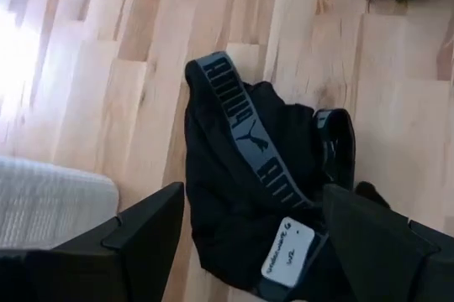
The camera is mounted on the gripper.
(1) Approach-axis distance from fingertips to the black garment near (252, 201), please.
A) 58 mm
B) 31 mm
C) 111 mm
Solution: C)
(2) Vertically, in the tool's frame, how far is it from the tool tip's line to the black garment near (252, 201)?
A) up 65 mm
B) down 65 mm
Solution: B)
